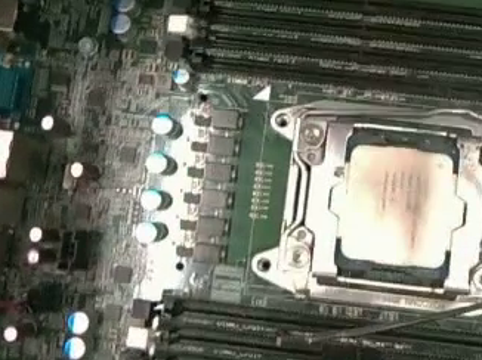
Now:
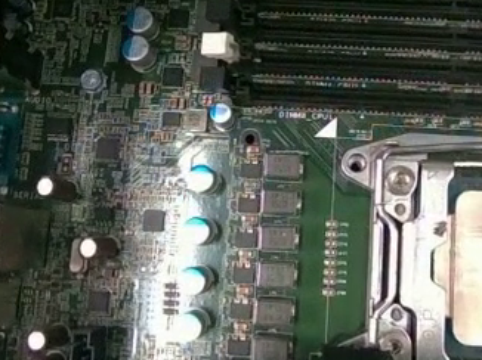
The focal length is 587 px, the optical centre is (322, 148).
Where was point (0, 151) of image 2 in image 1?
[16, 95]
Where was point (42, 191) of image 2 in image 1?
[45, 127]
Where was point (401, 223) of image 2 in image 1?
[310, 166]
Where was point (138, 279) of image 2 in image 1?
[113, 197]
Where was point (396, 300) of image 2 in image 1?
[303, 223]
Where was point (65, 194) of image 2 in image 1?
[62, 130]
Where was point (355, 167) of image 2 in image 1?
[281, 123]
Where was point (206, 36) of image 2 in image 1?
[172, 17]
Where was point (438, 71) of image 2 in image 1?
[350, 54]
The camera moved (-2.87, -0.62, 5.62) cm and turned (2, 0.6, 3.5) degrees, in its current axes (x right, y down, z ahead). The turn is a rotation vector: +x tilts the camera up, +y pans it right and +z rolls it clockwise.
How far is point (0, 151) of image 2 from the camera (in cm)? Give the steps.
Same point in image 1: (16, 95)
Lens distortion: small
Corrected for the turn = (16, 95) rotated by (-2, -0.6, -3.5) degrees = (7, 134)
Parallax in y = 134 - 151 = -17 px
Pixels from centre = 134 - 148 = -14 px
Depth = (focal length × move down - pixels from centre × move ahead) / parallax = (587 × (-0.62) - (-14) × 5.62) / (-17) = (-363.94 - (-78.68)) / (-17) = -285.26 / (-17) = 16.8 cm
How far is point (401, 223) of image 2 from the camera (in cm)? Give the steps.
Same point in image 1: (310, 166)
Lens distortion: small
Corrected for the turn = (310, 166) rotated by (-2, -0.6, -3.5) degrees = (306, 187)
Parallax in x = 306 - 401 = -95 px
Pixels from centre = 306 - 322 = -16 px
Depth = (focal length × move right - pixels from centre × move ahead) / parallax = (587 × (-2.87) - (-16) × 5.62) / (-95) = (-1684.69 - (-89.92)) / (-95) = -1594.77 / (-95) = 16.8 cm
